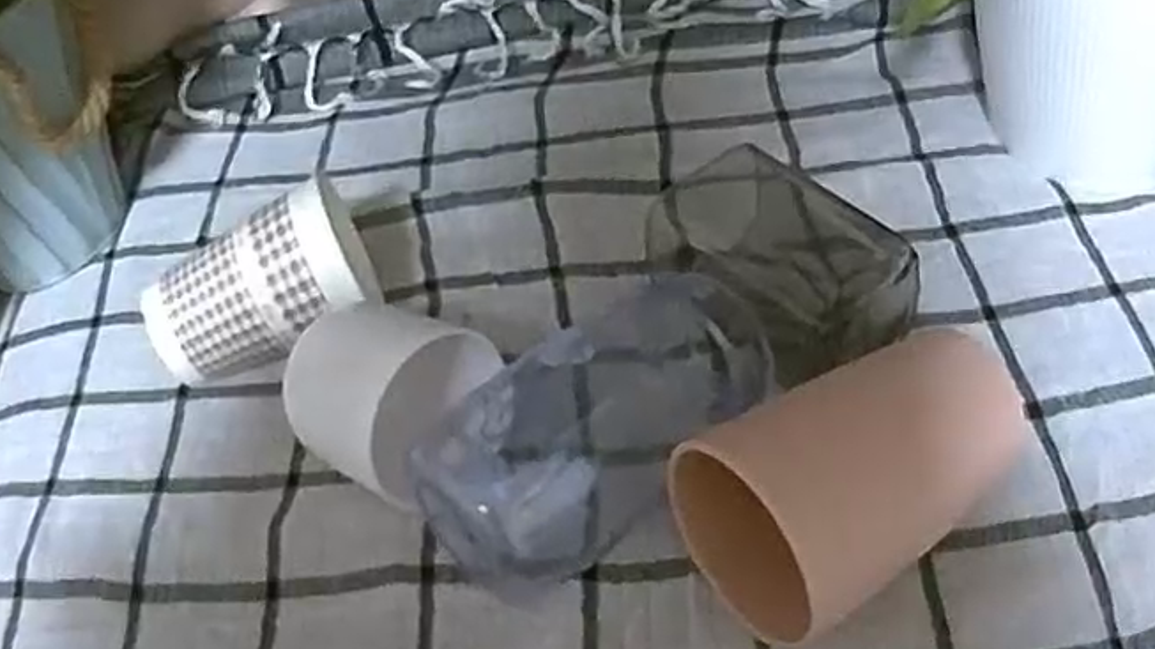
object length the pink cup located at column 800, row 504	12.2 cm
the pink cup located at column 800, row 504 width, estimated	6.4 cm
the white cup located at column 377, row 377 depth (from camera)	36.6 cm
